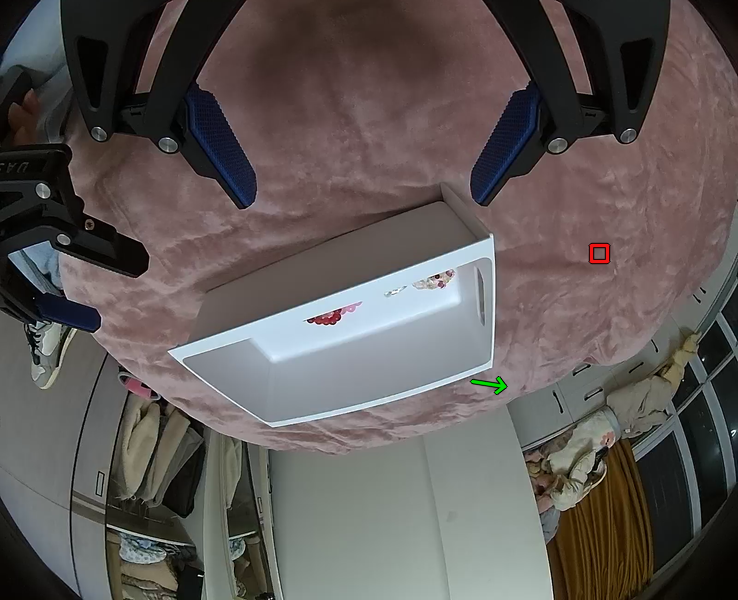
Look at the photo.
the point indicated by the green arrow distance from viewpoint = 51cm
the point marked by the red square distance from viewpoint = 29cm
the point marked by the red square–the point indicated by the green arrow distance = 34cm
